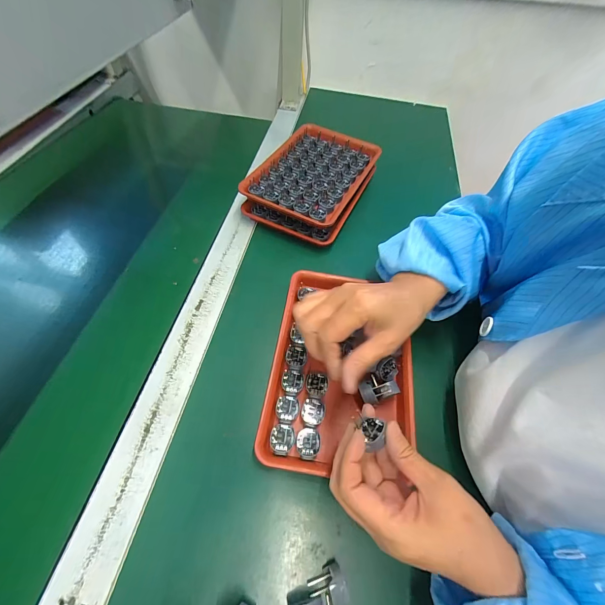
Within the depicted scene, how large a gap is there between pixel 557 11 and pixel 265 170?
2.365 ft

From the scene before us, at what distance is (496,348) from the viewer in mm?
269

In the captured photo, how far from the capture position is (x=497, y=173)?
849mm

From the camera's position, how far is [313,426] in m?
0.31

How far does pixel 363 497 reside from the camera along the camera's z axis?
0.690 feet

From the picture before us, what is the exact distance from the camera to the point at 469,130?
2.502ft

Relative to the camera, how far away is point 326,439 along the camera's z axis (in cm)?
30.1

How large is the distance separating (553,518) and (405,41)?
34.70 inches

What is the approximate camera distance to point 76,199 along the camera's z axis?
679mm

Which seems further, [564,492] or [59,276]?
[59,276]

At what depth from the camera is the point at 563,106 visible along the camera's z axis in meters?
0.75

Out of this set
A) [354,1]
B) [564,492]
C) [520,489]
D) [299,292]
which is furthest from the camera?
[354,1]

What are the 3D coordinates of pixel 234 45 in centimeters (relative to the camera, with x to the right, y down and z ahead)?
(-17.3, -66.0, 76.2)

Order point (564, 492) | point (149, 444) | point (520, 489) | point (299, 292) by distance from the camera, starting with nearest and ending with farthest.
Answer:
point (564, 492), point (520, 489), point (149, 444), point (299, 292)

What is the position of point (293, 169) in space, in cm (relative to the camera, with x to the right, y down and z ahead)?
(-1.4, -22.3, 49.7)

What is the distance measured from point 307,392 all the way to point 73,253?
29.70 inches

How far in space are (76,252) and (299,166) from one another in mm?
627

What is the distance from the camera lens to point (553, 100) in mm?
744

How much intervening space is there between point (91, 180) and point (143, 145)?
0.843 ft

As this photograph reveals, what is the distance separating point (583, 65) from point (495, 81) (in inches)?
8.52

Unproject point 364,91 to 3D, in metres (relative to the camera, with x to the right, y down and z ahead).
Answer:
(0.156, -0.524, 0.739)

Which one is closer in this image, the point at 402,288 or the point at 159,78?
the point at 402,288

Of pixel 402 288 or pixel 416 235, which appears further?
pixel 416 235
